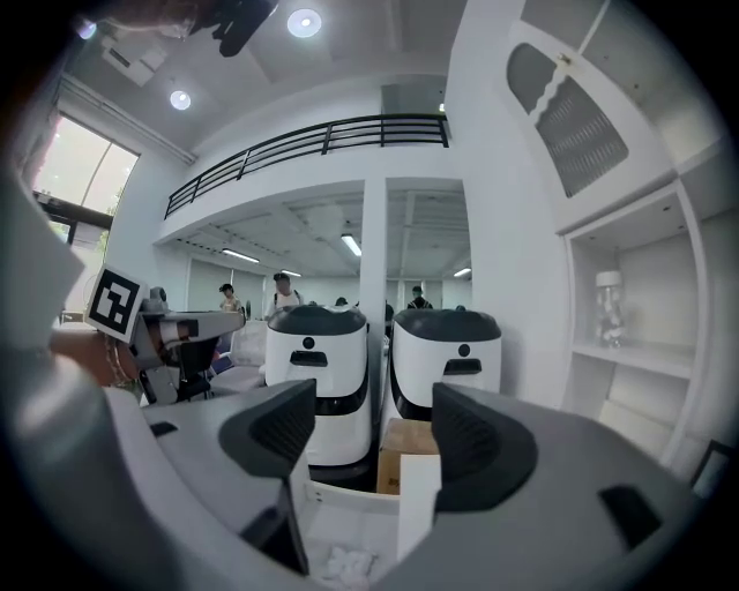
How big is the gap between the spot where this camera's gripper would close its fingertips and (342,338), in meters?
0.680

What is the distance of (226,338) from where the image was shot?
1.439 metres

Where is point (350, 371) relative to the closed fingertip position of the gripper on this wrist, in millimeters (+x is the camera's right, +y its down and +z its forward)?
(-95, 289, 659)

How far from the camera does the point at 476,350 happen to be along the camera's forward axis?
647mm

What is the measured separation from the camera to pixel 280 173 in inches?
68.33

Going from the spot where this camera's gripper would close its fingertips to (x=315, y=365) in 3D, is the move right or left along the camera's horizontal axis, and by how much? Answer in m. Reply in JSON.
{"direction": "left", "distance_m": 0.247}

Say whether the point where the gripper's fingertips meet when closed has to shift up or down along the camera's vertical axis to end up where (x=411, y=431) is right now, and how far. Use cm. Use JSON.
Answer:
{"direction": "down", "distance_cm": 38.4}

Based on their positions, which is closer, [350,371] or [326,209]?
[350,371]

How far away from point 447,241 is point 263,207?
11.353ft

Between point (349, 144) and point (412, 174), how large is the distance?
3.627ft

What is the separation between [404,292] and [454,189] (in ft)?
15.180

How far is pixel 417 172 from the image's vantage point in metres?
1.514

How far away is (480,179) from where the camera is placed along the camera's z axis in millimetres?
1065

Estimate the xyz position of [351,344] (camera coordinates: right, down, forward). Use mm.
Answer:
(-96, 219, 784)

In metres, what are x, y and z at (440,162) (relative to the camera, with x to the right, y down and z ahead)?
(0.713, -1.417, 1.491)

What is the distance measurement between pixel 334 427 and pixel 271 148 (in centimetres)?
353.9

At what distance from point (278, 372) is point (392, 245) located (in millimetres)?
3501

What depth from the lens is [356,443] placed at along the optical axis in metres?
0.724

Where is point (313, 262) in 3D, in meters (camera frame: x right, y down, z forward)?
(-1.778, -1.043, 5.050)

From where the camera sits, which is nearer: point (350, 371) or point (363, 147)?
point (350, 371)

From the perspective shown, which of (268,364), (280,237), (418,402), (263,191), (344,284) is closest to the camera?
(418,402)

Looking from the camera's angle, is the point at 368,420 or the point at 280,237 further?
the point at 280,237

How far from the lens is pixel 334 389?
2.378ft

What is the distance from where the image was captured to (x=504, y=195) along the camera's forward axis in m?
0.801

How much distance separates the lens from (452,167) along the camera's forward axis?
147.4 centimetres

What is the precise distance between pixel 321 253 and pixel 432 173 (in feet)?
11.421

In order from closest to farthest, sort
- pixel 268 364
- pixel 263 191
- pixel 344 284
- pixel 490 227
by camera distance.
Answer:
pixel 268 364 < pixel 490 227 < pixel 263 191 < pixel 344 284
